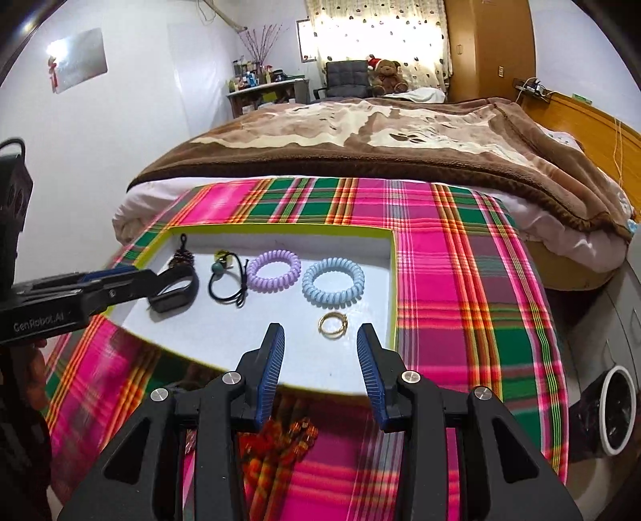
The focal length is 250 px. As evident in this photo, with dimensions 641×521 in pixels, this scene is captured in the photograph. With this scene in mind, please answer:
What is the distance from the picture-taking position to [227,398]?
66 millimetres

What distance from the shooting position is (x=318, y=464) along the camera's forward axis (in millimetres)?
119

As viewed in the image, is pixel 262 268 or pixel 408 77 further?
pixel 408 77

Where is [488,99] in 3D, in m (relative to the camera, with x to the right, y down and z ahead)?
(1.173, -1.172, 1.094)

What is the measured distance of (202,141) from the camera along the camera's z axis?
77.4 centimetres

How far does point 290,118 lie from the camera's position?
107.3 centimetres

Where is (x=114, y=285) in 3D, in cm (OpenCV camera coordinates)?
(-15.7, 1.2, 14.1)

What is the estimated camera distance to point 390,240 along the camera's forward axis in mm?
221

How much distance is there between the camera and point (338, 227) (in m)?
0.232

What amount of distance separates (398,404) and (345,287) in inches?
5.95

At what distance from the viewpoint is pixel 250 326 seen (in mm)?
198

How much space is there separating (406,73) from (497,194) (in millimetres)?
2256

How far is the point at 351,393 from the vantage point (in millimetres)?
121

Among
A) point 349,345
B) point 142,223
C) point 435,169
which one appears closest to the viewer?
point 349,345

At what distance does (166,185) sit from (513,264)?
785 mm

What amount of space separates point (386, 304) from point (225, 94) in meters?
2.623

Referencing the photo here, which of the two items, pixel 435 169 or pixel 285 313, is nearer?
pixel 285 313
